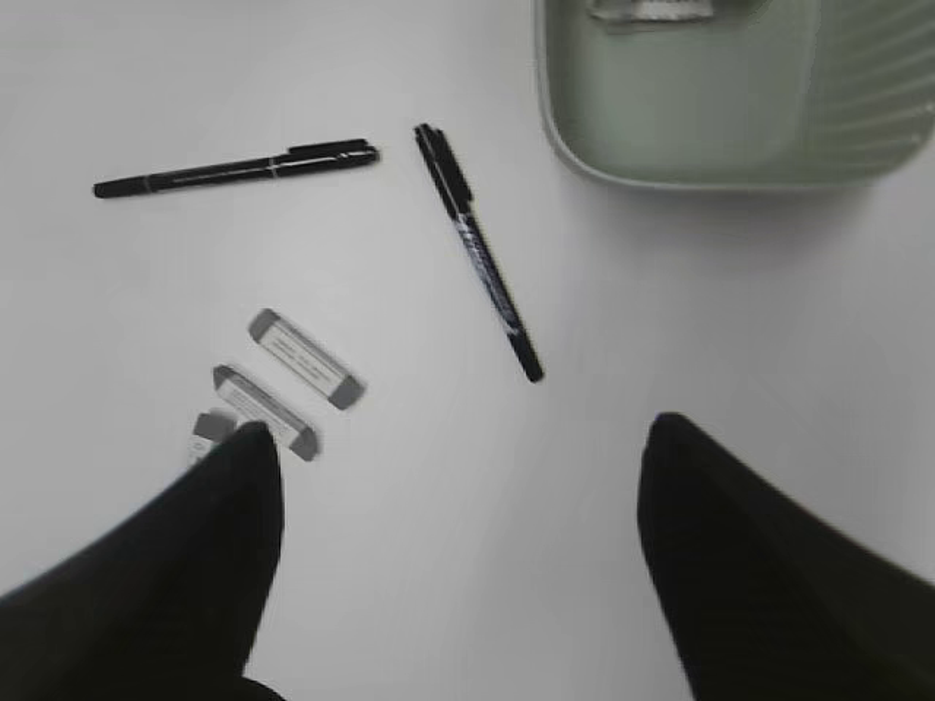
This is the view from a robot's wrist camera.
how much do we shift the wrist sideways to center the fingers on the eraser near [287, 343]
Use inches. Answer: Left 3.3 in
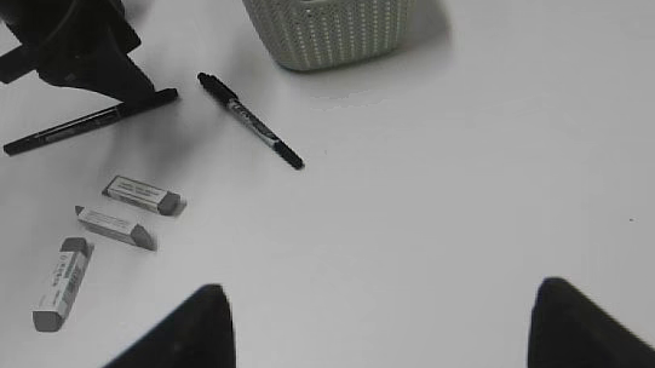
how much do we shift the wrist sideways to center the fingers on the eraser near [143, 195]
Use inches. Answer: Left 6.6 in
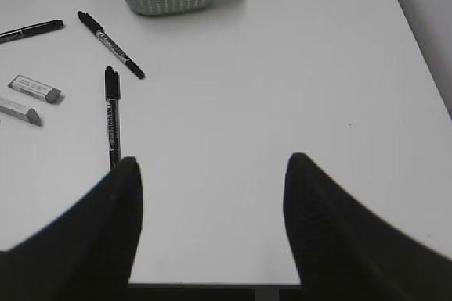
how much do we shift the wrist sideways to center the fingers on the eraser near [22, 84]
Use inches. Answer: Left 8.1 in
